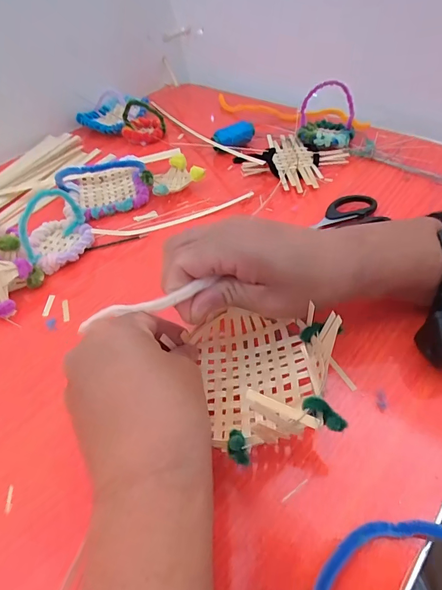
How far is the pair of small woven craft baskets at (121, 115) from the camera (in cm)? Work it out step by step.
Edges: (77, 113), (161, 139)
Physical size ≈ 12.6 cm
Size in pixels = √((161 - 77)² + (139 - 113)²) = 88 px
Focal length ≈ 380 px
Depth = focal length · physical size / size in pixels = 380 · 12.6 / 88 = 54.4 cm
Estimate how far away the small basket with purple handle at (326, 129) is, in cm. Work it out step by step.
Edges: (325, 81), (325, 150)
Physical size ≈ 8.3 cm
Size in pixels = 150 - 81 = 69 px
Depth = focal length · physical size / size in pixels = 380 · 8.3 / 69 = 45.7 cm
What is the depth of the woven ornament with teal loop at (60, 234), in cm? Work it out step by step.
Edges: (35, 193), (73, 261)
Physical size ≈ 7.4 cm
Size in pixels = √((73 - 35)² + (261 - 193)²) = 78 px
Depth = focal length · physical size / size in pixels = 380 · 7.4 / 78 = 36.1 cm
